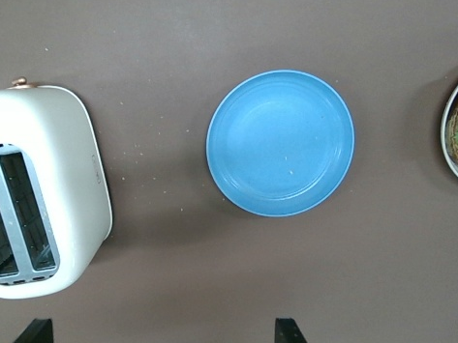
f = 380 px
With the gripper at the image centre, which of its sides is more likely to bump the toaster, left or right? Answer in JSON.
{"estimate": "left"}

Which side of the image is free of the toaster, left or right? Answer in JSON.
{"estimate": "right"}

